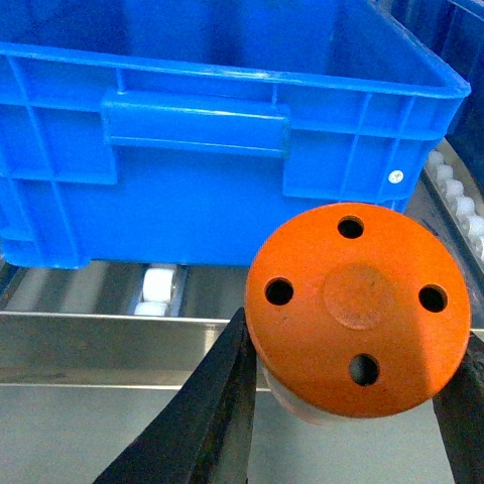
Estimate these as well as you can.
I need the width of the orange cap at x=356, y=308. 0.041 meters
